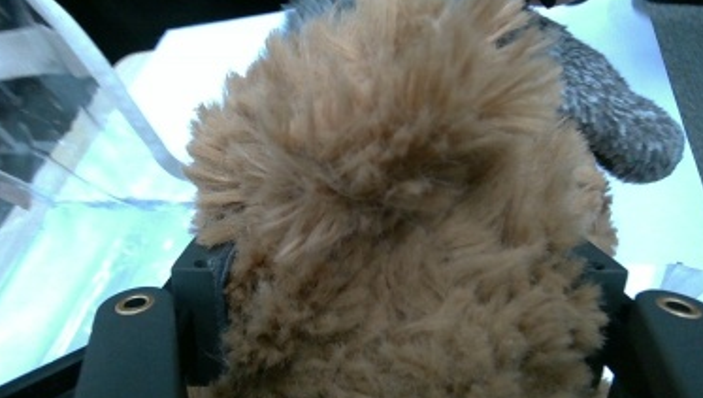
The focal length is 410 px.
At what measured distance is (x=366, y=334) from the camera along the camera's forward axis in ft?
0.234

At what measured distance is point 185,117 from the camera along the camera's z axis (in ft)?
1.295

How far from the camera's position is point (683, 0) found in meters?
0.286

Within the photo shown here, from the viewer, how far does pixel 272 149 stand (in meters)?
0.079

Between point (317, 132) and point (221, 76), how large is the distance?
0.382 m

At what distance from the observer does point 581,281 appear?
7.2cm

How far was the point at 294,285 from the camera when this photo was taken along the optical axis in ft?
0.241

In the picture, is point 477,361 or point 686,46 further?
point 686,46

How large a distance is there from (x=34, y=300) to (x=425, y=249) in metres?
0.367

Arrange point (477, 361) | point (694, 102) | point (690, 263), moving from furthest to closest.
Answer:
point (694, 102)
point (690, 263)
point (477, 361)

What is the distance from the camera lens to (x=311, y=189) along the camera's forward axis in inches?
2.96

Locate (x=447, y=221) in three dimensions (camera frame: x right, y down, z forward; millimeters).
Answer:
(17, 4, 74)

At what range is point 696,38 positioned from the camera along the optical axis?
1.073m

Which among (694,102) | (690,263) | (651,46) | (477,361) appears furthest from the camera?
(694,102)

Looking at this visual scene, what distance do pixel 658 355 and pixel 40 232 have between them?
44.2 cm

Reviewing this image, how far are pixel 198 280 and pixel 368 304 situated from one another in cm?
3.2

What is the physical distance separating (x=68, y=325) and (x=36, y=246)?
0.335 feet

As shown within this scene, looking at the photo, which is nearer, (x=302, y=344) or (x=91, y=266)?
(x=302, y=344)

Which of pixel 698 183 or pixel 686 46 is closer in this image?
pixel 698 183

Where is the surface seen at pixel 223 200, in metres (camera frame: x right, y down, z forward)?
(-0.026, 0.000, 0.084)

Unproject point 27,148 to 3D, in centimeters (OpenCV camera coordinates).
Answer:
(-28.0, -4.4, 34.0)

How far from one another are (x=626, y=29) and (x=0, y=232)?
1.754 ft

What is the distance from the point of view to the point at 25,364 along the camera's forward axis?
285 mm
